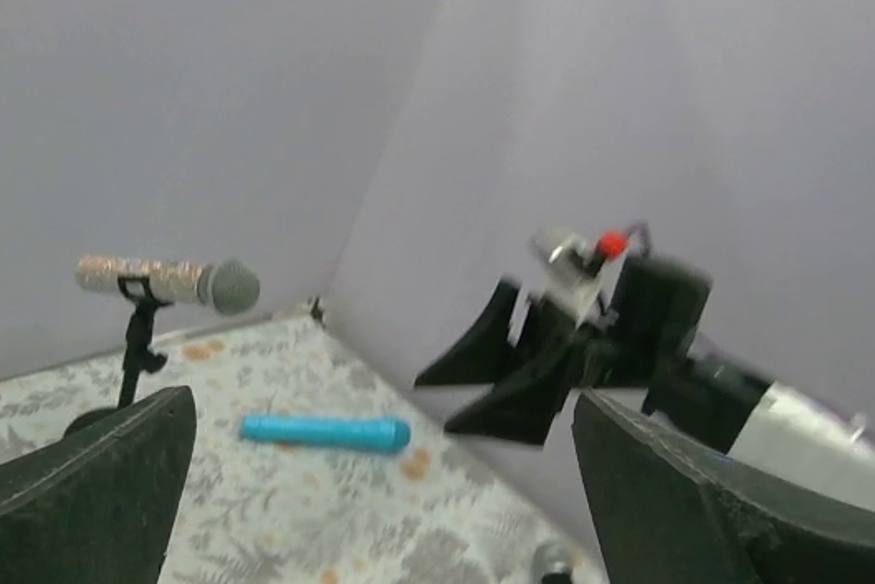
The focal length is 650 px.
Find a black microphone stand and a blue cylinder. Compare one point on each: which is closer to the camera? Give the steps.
Black microphone stand: at (141, 359), depth ≈ 67.4 cm
Blue cylinder: at (387, 435), depth ≈ 89.0 cm
Compare the depths: 67.4 < 89.0
Answer: black microphone stand
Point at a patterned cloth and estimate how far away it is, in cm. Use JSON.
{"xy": [339, 583], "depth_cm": 70.9}
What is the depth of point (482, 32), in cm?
91.9
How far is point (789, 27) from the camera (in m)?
0.669
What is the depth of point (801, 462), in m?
0.465
